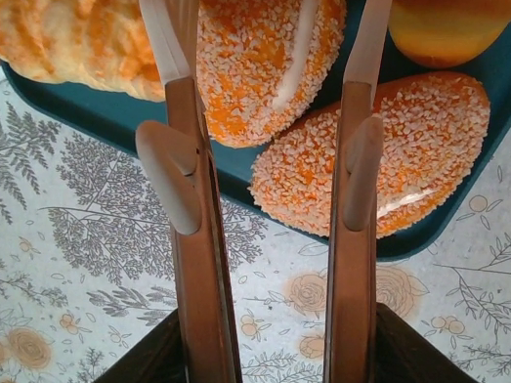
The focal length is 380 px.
> Q: in the gripper's own frame, how should the end effector translate to align with the smooth bun seen at [466, 7]?
1) right: 7.0 centimeters / up: 7.1 centimeters
2) left: 7.0 centimeters / up: 7.1 centimeters
3) right: 7.0 centimeters / down: 7.1 centimeters
4) left: 7.0 centimeters / down: 7.1 centimeters
1)
> Distance of the ridged roll seen at [56, 17] from the gripper fingertips?
1) 16.1 centimeters
2) 9.0 centimeters
1)
> What distance lies between the dark teal tray seen at [240, 165] and the tips of the gripper?
1) 9.2 centimeters
2) 13.2 centimeters
3) 18.9 centimeters
2)
> What's the remaining forward stroke to the seeded oval loaf seen at [260, 57]?
1) 8.3 centimeters
2) 14.3 centimeters
3) 4.8 centimeters
1)
> Within 3.5 centimeters, is the end effector aimed at the seeded oval loaf seen at [260, 57]?
1) Yes
2) No
2)
> Quick check: fingertips to the smooth bun seen at [466, 7], along the approach axis, how far?
1) 4.1 centimeters
2) 8.6 centimeters
2)
